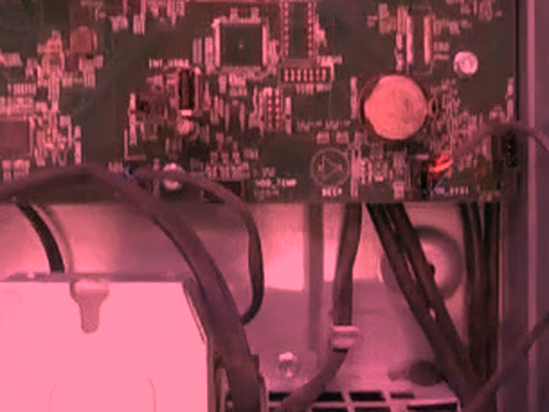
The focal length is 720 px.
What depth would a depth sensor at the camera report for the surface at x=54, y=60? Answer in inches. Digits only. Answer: 8.9
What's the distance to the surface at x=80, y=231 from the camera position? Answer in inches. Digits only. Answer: 9.6
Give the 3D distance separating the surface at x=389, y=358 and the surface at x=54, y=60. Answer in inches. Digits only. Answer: 6.0
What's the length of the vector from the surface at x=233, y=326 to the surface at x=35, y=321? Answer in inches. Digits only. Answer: 1.7
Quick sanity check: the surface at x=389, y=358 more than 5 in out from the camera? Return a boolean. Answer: true
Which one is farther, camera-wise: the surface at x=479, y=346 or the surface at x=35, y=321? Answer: surface at x=479, y=346
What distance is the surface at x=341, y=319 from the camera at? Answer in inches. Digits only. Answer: 9.8
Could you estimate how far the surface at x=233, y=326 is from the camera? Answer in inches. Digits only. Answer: 6.4
